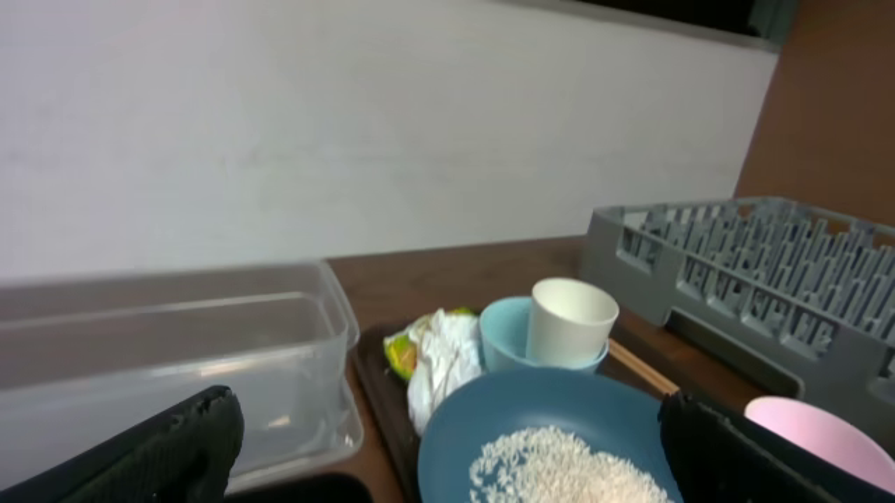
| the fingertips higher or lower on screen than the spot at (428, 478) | higher |
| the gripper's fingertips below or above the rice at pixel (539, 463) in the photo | above |
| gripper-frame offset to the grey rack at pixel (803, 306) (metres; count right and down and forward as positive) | 0.319, 0.151, 0.276 |
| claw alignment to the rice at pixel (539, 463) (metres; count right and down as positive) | 0.064, 0.214 |
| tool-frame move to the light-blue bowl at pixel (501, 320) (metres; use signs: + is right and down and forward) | 0.050, 0.194, 0.316 |
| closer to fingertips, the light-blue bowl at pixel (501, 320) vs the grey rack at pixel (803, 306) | light-blue bowl |
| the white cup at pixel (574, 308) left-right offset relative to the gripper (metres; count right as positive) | 0.114 |
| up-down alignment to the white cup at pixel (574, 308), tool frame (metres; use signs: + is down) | 0.162 |
